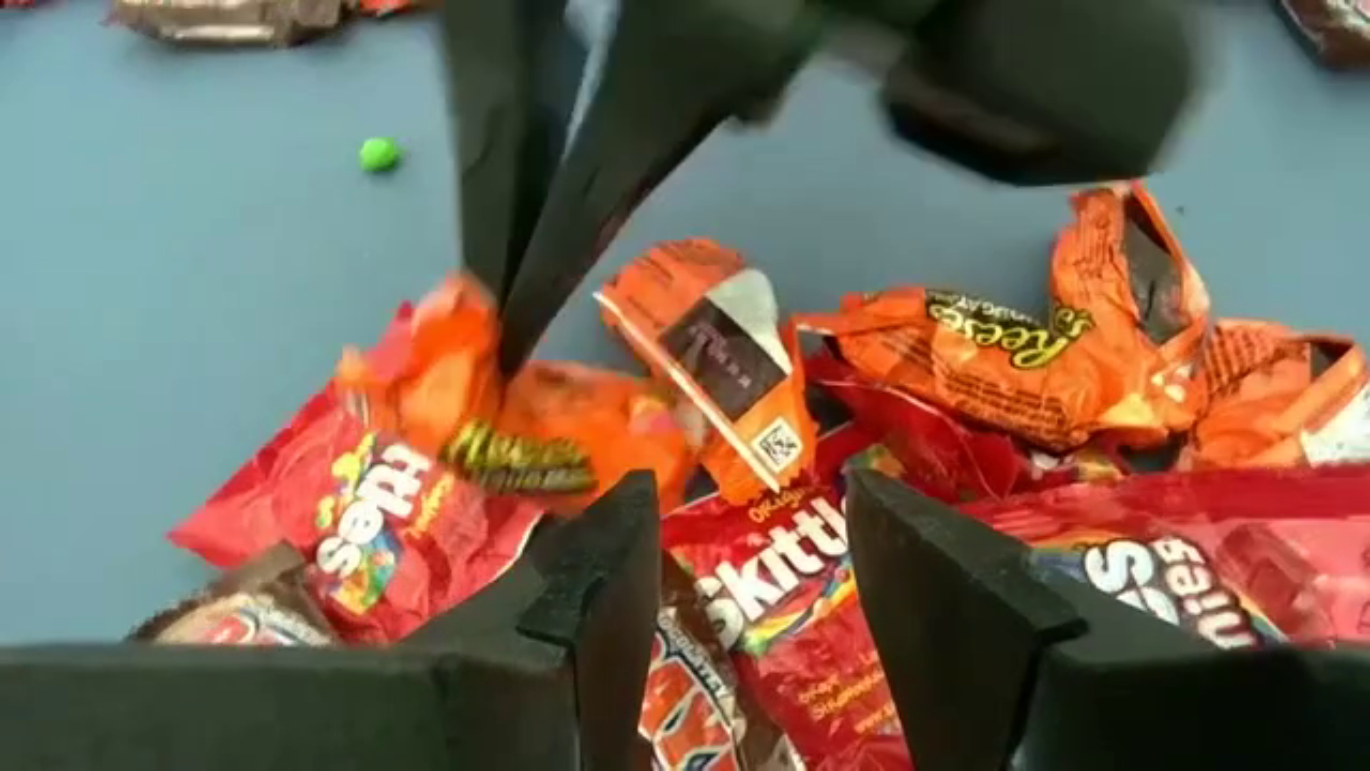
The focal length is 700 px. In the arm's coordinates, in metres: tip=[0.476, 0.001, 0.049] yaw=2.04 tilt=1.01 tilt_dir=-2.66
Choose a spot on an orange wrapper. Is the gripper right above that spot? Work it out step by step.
Orange wrapper: pixel (688, 303)
Going straight down, the gripper lands at: (746, 600)
Error right in the picture ≈ -0.011 m
Error up in the picture ≈ 0.060 m
Picture right, in the arm's axes = (cos(yaw), sin(yaw)) = (cos(2.04), sin(2.04)) = (-0.452, 0.892)
Picture up, in the arm's axes = (-sin(yaw), cos(yaw)) = (-0.892, -0.452)
Move = error right × picture right + error up × picture up = -0.011 × (-0.452, 0.892) + 0.060 × (-0.892, -0.452) = (-0.049, -0.037) m
Goal = tip + move = (0.476, 0.001) + (-0.049, -0.037) = (0.427, -0.036) m
Length of the move = √((-0.049)² + (-0.037)²) = 0.061 m
Lined up (within 0.02 m)? 0.061 ≥ 0.02, so no
